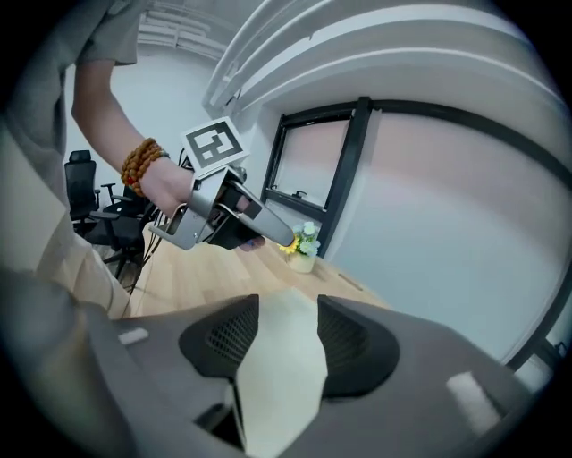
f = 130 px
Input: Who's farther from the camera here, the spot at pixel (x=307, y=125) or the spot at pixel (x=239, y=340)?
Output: The spot at pixel (x=307, y=125) is further away.
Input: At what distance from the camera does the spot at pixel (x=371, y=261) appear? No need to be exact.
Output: Roughly 0.77 metres.
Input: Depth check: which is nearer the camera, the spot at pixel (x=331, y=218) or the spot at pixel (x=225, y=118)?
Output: The spot at pixel (x=225, y=118), I think.
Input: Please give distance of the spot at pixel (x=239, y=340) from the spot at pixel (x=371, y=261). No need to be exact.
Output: Estimated: 0.91 metres.
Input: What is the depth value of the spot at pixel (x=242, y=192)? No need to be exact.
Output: Maybe 0.15 metres.
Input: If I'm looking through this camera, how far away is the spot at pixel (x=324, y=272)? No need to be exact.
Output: I'd estimate 0.54 metres.
